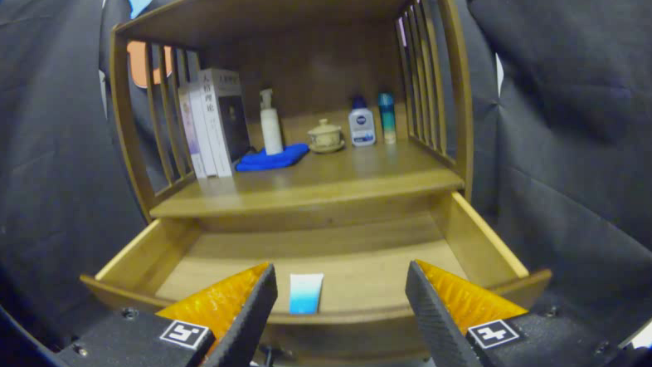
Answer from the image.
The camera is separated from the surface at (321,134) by 600 mm.
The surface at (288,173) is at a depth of 518 mm.
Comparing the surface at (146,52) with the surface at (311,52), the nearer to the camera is the surface at (146,52).
